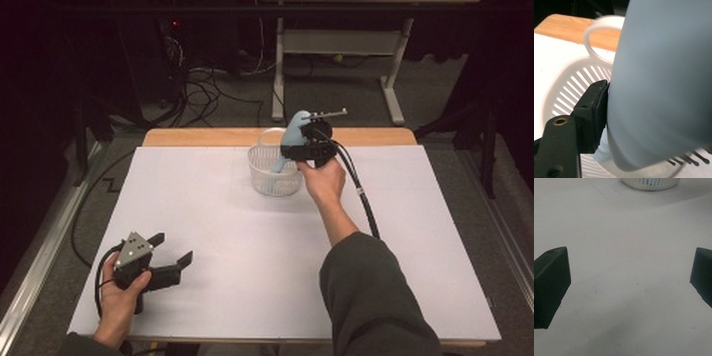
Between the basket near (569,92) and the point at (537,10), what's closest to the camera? the basket near (569,92)
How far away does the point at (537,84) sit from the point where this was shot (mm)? 302 mm
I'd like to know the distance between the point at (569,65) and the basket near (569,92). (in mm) 29 mm
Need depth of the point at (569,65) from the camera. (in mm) 171 mm
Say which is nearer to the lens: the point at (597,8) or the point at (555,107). the point at (555,107)
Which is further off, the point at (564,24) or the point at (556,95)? the point at (564,24)
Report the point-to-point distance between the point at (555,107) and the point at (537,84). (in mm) 167 mm
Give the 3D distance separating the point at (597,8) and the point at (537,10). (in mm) 408 mm
